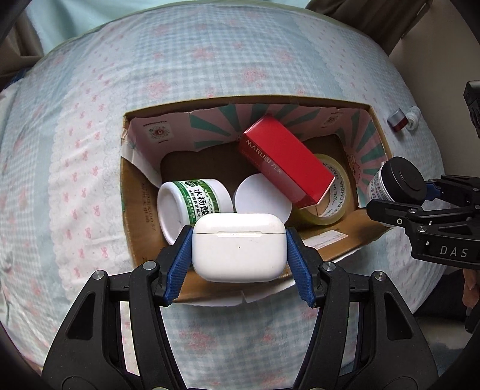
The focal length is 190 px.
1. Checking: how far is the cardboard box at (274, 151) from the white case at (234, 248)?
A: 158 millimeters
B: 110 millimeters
B: 110 millimeters
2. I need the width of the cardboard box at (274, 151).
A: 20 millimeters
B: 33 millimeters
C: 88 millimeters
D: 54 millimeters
D: 54 millimeters
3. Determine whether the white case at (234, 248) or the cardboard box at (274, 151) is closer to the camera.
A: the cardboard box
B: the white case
B: the white case
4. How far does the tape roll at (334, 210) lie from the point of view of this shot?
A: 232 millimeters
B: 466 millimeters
A: 232 millimeters
